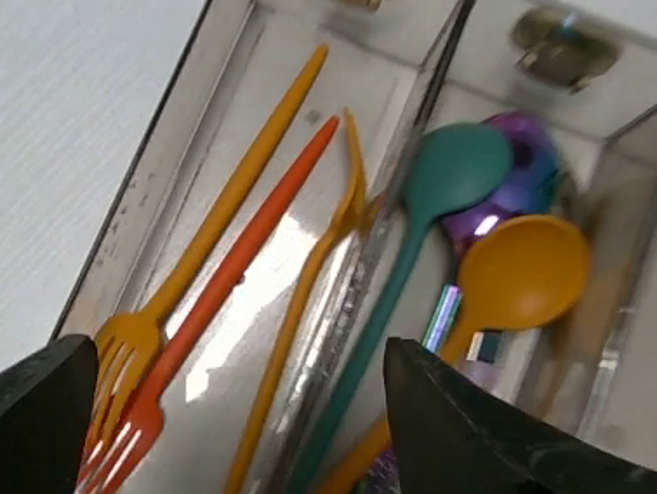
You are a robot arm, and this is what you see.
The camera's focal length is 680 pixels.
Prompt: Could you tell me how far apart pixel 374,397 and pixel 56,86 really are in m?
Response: 0.175 metres

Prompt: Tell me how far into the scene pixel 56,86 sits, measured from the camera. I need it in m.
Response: 0.267 metres

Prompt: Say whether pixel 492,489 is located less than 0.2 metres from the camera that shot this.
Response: Yes

